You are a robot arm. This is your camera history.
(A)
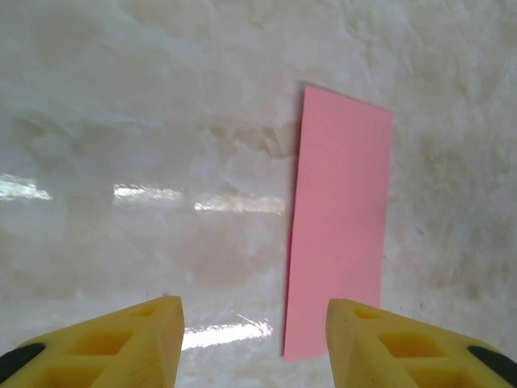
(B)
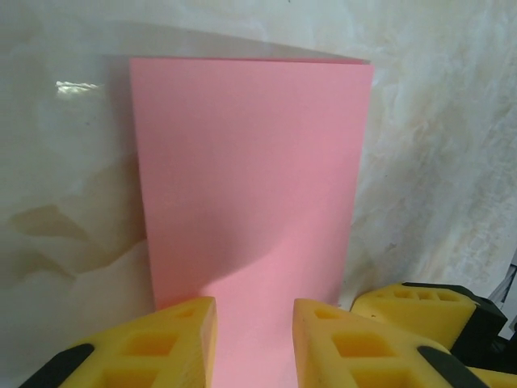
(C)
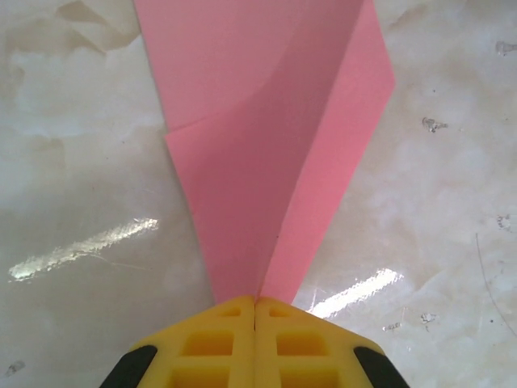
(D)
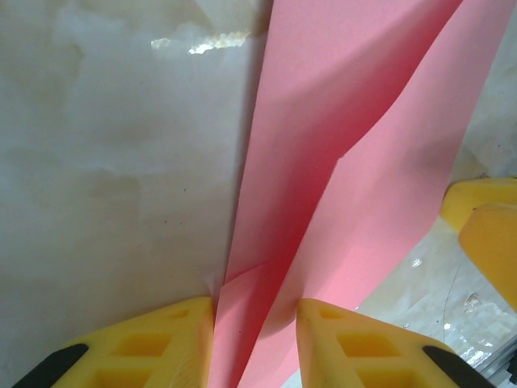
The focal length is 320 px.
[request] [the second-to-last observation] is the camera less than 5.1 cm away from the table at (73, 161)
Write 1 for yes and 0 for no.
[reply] 0
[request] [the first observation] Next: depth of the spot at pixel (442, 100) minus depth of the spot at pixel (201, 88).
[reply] by 10.9 cm
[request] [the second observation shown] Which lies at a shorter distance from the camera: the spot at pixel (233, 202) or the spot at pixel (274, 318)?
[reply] It looks like the spot at pixel (233, 202) is nearer.
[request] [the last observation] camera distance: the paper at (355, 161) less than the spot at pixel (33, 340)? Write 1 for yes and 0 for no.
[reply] 0
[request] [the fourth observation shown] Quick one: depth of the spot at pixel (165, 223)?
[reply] Close to 7.5 cm.
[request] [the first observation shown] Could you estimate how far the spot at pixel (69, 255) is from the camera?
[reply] It's about 16.0 cm away.
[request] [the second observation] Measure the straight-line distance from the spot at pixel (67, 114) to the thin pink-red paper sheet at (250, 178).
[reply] My estimate is 5.2 cm.
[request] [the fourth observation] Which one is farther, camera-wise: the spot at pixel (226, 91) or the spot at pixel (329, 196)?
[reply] I'd go with the spot at pixel (329, 196).
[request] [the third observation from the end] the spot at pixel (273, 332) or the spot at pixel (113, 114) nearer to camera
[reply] The spot at pixel (113, 114) is closest.
